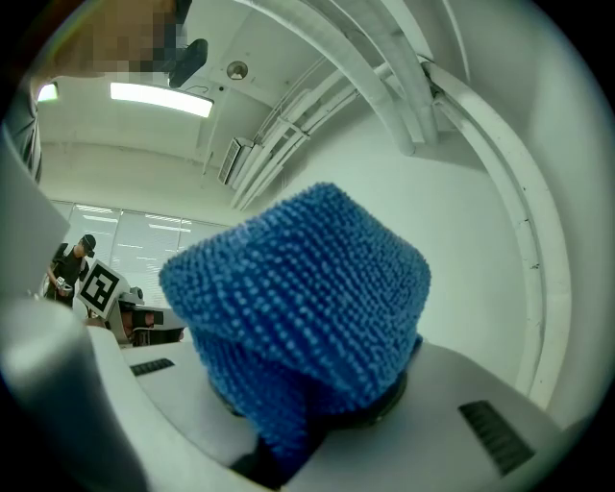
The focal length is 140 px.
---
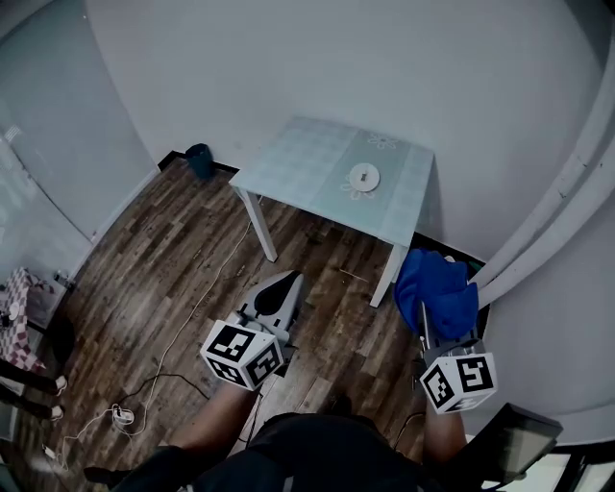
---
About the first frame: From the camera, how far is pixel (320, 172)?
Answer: 5.1 feet
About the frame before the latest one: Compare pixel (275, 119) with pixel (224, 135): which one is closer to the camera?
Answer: pixel (275, 119)
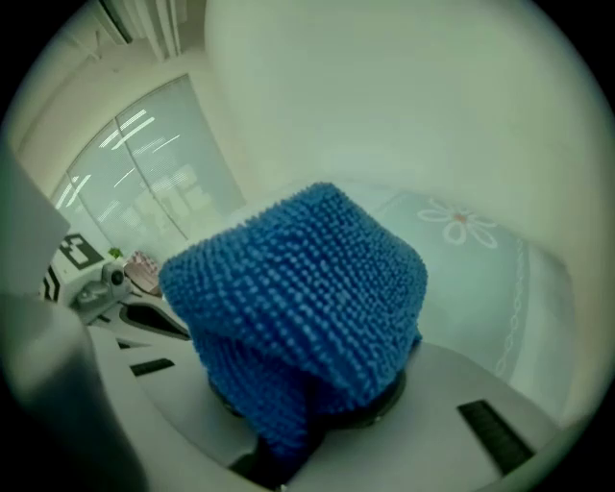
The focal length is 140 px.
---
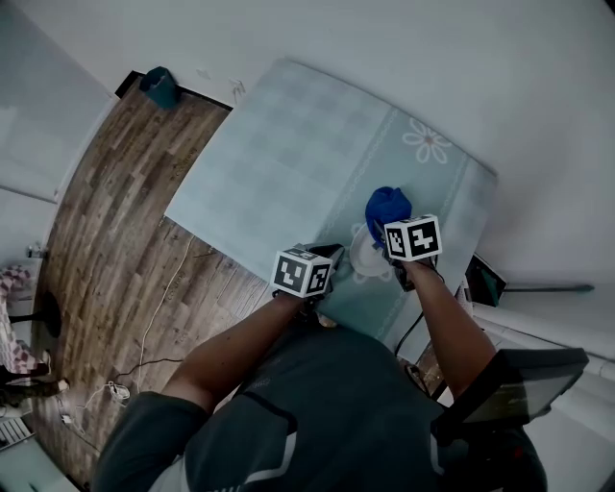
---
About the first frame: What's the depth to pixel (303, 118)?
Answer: 4.3 feet
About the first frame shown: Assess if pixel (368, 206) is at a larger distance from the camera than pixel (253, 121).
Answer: no
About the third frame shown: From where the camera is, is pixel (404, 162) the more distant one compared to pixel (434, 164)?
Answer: yes
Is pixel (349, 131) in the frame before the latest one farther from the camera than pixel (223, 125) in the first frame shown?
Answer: no
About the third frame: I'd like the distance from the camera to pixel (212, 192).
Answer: 5.1 feet
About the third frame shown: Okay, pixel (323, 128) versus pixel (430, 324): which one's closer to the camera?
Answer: pixel (430, 324)
